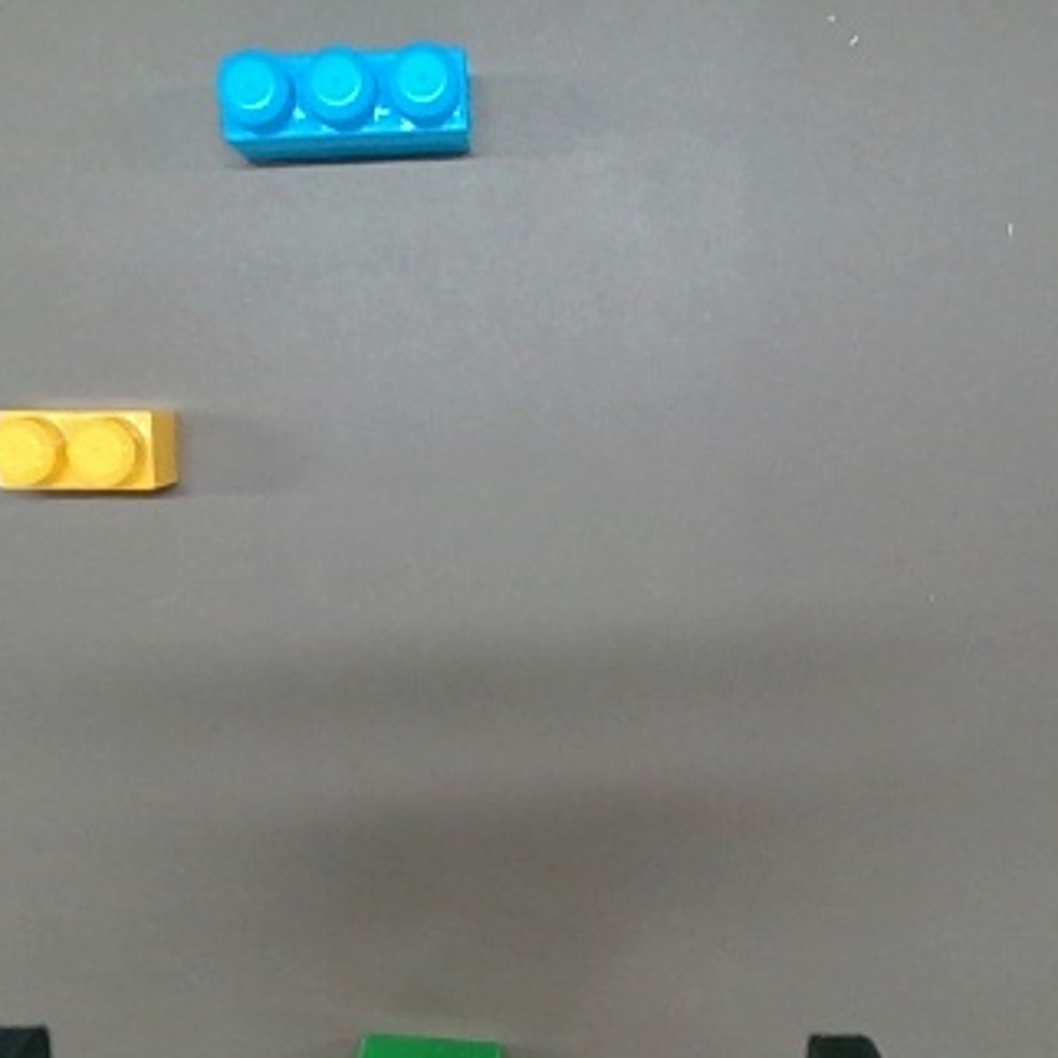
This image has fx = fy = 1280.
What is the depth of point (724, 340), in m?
0.54
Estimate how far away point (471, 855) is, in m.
0.57
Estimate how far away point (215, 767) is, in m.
0.56
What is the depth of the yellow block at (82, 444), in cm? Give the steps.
Actual size ≈ 3.2 cm
Edges: (82, 412), (82, 494)
Apparent size = 494 - 412 = 82 px
Depth = focal length × actual size / apparent size = 1280 × 3.2 / 82 = 50.0 cm
